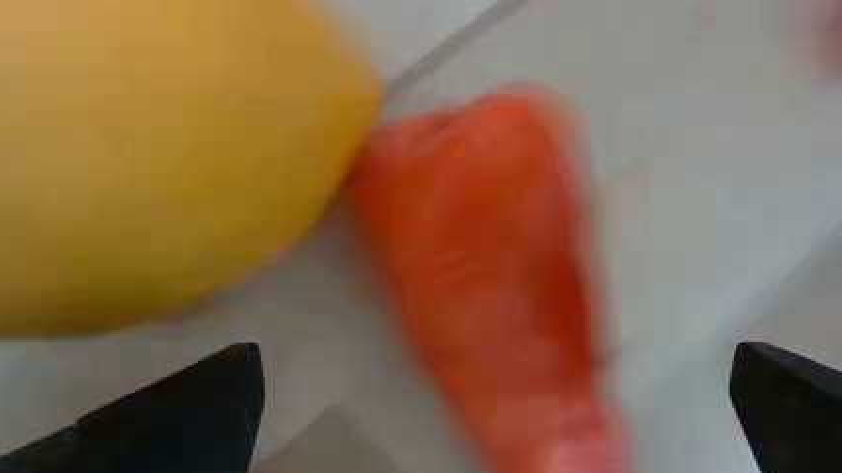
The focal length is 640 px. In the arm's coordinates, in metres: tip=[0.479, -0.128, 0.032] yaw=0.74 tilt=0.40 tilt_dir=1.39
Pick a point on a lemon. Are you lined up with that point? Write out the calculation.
Lemon: at (63, 112)
Where the gripper would land: (498, 376)
Offset right in the image ~ -0.060 m
Offset up in the image ~ 0.040 m
Image right, in the arm's axes = (cos(yaw), sin(yaw)) = (cos(0.74), sin(0.74)) = (0.738, 0.674)
Image up, in the arm's axes = (-sin(yaw), cos(yaw)) = (-0.674, 0.738)
Move = offset right * image right + offset up * image up = -0.060 * (0.738, 0.674) + 0.040 * (-0.674, 0.738) = (-0.071, -0.011) m
Target = tip + move = (0.479, -0.128) + (-0.071, -0.011) = (0.408, -0.139) m
Distance to move = sqrt((-0.071)**2 + (-0.011)**2) = 0.072 m
Lined up (within 0.02 m)? 0.072 >= 0.02, so no
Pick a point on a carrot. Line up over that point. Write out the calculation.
Carrot: at (515, 338)
Where the gripper would land: (498, 376)
Offset right in the image ~ -0.001 m
Offset up in the image ~ 0.008 m
Image right, in the arm's axes = (cos(yaw), sin(yaw)) = (cos(0.74), sin(0.74)) = (0.738, 0.674)
Image up, in the arm's axes = (-sin(yaw), cos(yaw)) = (-0.674, 0.738)
Move = offset right * image right + offset up * image up = -0.001 * (0.738, 0.674) + 0.008 * (-0.674, 0.738) = (-0.006, 0.005) m
Target = tip + move = (0.479, -0.128) + (-0.006, 0.005) = (0.473, -0.123) m
Distance to move = sqrt((-0.006)**2 + 0.005**2) = 0.008 m
Lined up before the move (within 0.02 m)? 0.008 < 0.02, so yes
